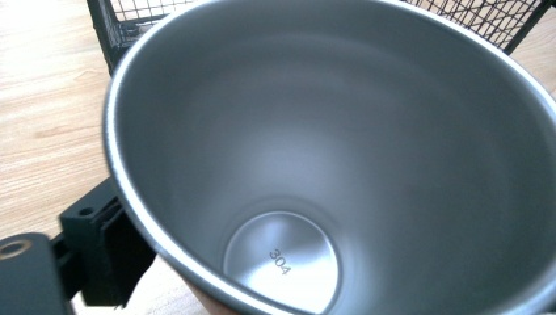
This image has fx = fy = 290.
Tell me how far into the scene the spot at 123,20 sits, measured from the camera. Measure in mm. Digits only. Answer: 289
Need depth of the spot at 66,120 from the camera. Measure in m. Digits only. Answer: 0.217
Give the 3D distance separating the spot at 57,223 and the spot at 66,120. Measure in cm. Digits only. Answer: 8.8
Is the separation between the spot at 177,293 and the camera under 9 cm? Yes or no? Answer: no
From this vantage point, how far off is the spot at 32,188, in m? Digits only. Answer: 0.182
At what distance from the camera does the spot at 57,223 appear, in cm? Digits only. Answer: 17.0
